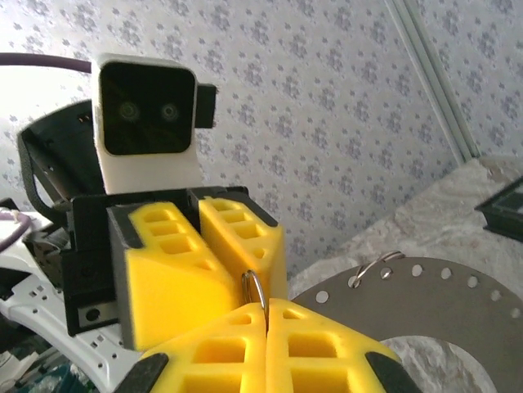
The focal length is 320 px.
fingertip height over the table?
About 30.1 cm
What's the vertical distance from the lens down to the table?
About 35.3 cm
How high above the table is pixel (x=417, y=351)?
About 0.0 cm
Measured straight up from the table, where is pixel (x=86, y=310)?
About 31.6 cm
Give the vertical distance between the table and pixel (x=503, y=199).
About 4.3 cm
